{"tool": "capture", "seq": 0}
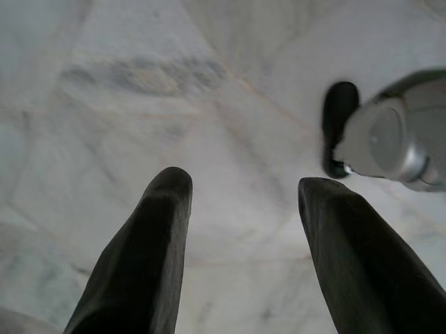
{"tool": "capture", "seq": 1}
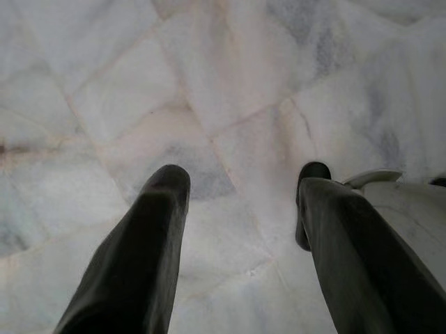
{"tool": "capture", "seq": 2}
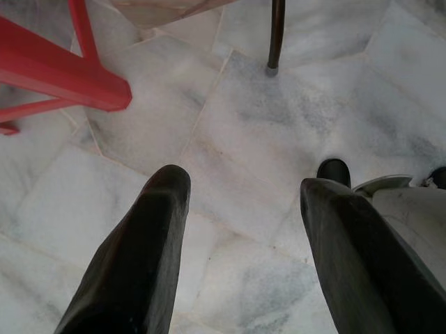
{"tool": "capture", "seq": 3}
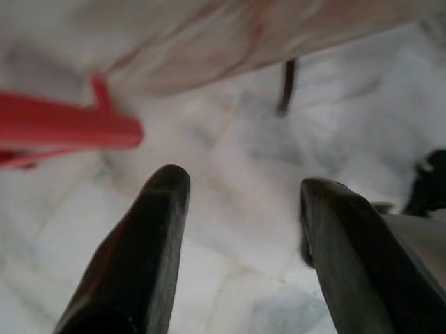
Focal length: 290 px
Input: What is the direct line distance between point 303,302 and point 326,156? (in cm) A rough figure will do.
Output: 34cm
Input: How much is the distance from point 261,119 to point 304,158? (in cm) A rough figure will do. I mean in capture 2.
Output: 13cm
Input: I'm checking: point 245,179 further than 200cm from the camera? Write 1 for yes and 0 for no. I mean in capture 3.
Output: 0
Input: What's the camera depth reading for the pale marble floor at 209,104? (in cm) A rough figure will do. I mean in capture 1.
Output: 63cm
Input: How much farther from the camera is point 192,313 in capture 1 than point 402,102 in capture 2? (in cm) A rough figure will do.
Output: 9cm
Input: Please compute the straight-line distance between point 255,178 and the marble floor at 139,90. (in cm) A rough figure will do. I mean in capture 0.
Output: 33cm
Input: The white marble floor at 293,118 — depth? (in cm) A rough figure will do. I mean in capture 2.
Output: 62cm
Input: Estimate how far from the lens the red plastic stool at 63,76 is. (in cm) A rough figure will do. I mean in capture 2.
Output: 44cm
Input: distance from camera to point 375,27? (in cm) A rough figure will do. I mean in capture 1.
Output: 59cm
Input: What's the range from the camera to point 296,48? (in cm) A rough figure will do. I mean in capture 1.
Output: 60cm
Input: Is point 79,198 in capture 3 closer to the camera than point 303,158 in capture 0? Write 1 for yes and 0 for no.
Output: 0
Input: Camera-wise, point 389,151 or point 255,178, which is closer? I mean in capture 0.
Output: point 389,151
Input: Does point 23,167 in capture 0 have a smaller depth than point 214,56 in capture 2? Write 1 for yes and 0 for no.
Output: 0
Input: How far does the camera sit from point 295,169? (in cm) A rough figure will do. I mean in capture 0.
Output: 62cm
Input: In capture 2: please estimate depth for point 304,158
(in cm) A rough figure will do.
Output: 62cm
